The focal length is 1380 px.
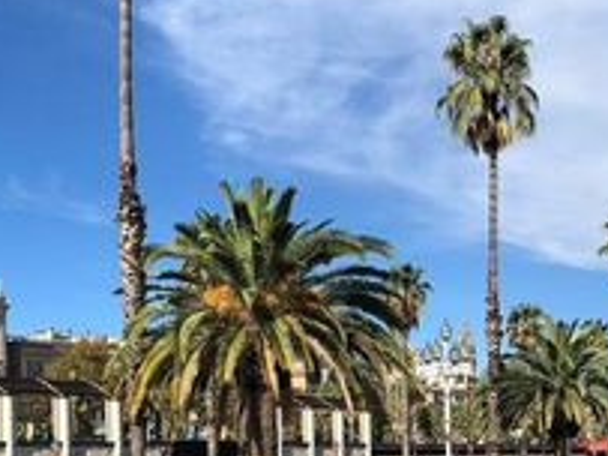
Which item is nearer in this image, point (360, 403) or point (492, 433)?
point (360, 403)

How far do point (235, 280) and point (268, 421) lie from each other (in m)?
2.93

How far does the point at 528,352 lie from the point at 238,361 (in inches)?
1099

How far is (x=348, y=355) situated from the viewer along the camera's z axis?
2789 cm

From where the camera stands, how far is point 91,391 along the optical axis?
2689 inches

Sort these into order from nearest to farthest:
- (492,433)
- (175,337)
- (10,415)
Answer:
(175,337) → (492,433) → (10,415)

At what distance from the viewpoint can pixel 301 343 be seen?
88.6ft

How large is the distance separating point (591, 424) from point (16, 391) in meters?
24.2

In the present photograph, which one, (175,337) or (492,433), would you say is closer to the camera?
(175,337)

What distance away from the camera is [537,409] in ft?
169

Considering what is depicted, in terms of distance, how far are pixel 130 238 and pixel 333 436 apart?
48.2m

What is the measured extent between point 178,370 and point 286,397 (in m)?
2.88

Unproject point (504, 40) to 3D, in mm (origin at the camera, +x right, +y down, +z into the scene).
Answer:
(7233, -6754, 49627)

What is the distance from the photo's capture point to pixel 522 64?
163 ft

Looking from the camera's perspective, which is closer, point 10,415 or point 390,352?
point 390,352

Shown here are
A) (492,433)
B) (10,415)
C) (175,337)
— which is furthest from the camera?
(10,415)

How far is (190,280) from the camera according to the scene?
27.9 m

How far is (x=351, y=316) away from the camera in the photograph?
94.1 feet

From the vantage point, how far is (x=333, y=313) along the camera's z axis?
28080 mm

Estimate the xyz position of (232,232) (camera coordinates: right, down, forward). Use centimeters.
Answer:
(-132, 10, 2750)

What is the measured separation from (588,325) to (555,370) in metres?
2.67

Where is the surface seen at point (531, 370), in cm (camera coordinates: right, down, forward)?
(867, 545, 5219)

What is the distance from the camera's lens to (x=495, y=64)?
49258 mm
